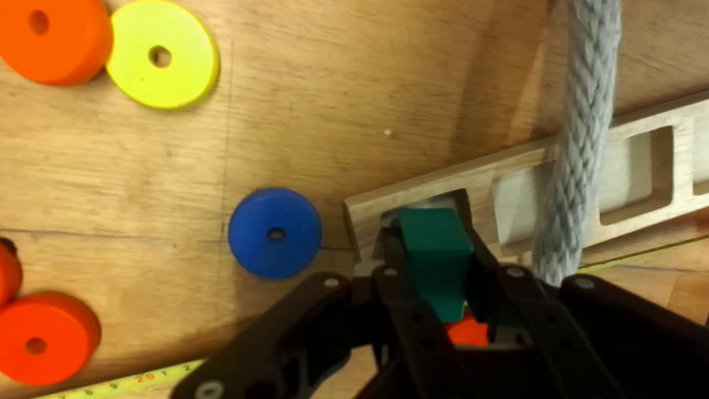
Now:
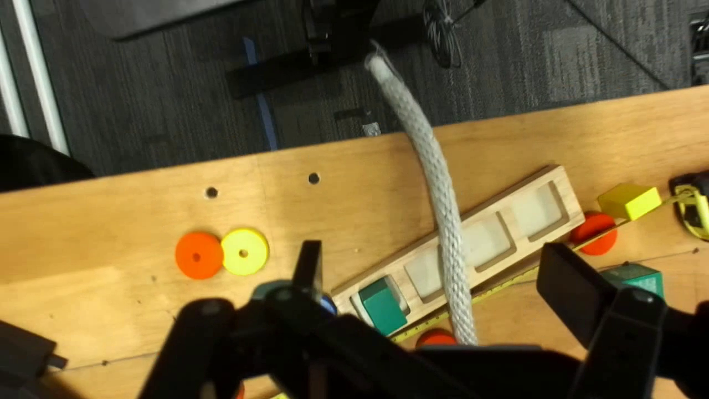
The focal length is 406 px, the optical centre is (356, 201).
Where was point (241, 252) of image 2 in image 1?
[156, 55]
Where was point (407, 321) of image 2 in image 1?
hidden
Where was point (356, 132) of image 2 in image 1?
hidden
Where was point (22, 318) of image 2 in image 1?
out of view
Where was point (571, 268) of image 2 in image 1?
on the gripper
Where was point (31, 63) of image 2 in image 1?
out of view
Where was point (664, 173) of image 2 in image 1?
out of view
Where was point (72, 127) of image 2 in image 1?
out of view
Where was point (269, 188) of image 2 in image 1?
out of view
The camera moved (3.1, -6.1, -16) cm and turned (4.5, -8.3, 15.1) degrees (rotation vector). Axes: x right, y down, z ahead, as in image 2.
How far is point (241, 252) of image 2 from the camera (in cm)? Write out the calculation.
Match in image 1: (156, 55)
Lens distortion: small
With the camera's turn undone = (156, 55) rotated by (-4.5, 8.3, -15.1) degrees = (203, 142)
Disparity in y = 142 - 252 = -110 px
Pixels from centre = 142 - 201 = -59 px
Depth = (focal length × move down - pixels from centre × move ahead) / disparity = (406 × (-6.1) - (-59) × (-16)) / (-110) = (-2476.6 - 944) / (-110) = -3420.6 / (-110) = 31.1 cm
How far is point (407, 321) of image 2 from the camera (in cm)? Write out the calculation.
Match in image 1: hidden, so can't triangulate
Estimated depth ≈ 32.8 cm
